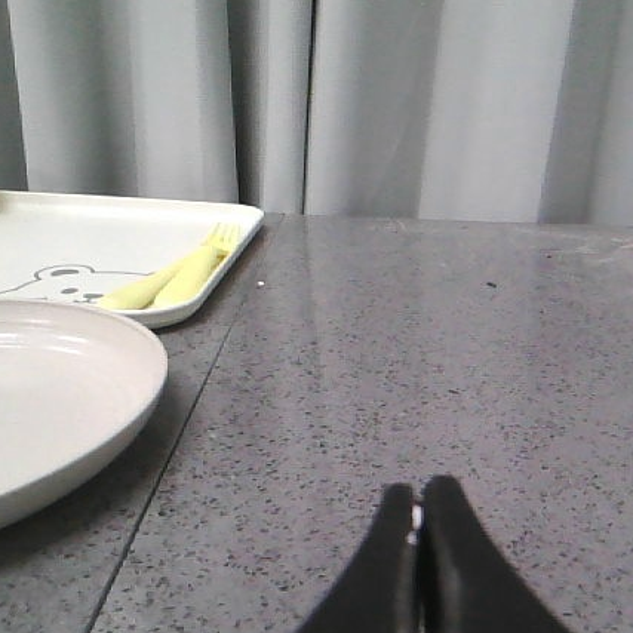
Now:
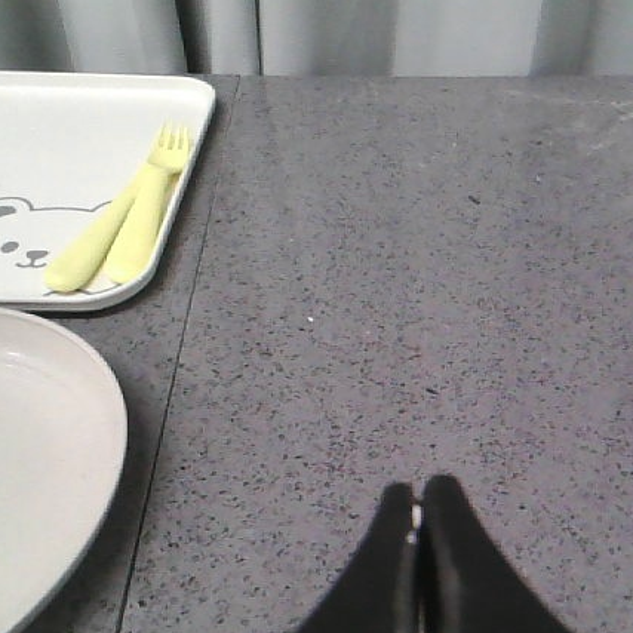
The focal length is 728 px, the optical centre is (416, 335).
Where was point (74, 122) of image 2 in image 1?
[139, 228]
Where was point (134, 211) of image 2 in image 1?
[185, 269]
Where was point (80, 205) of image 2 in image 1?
[137, 271]
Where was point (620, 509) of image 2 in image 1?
out of view
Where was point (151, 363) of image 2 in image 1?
[189, 364]
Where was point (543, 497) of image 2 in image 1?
[565, 461]
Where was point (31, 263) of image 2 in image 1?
[88, 300]
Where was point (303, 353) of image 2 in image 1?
[331, 364]
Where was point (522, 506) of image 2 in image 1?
[544, 466]
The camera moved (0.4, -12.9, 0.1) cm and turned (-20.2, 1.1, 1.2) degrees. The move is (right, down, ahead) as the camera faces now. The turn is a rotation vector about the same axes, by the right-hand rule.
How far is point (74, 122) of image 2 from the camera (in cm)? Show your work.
Same point in image 1: (139, 228)
Lens distortion: small
Without the rotation = (139, 228) rotated by (20.2, -1.1, -1.2) degrees = (81, -56)
Shift in y = -56 - 122 = -178 px
Pixels from centre = -56 - 335 = -391 px
Depth = (focal length * move down - pixels from centre * move ahead) / shift = (728 * (-12.9) - (-391) * 0.1) / (-178) = (-9391.2 - (-39.1)) / (-178) = -9352.1 / (-178) = 52.5 cm
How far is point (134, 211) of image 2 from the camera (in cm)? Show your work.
Same point in image 1: (185, 269)
Lens distortion: small
Without the rotation = (185, 269) rotated by (20.2, -1.1, -1.2) degrees = (141, -6)
Shift in y = -6 - 211 = -217 px
Pixels from centre = -6 - 335 = -341 px
Depth = (focal length * move down - pixels from centre * move ahead) / shift = (728 * (-12.9) - (-341) * 0.1) / (-217) = (-9391.2 - (-34.1)) / (-217) = -9357.1 / (-217) = 43.1 cm
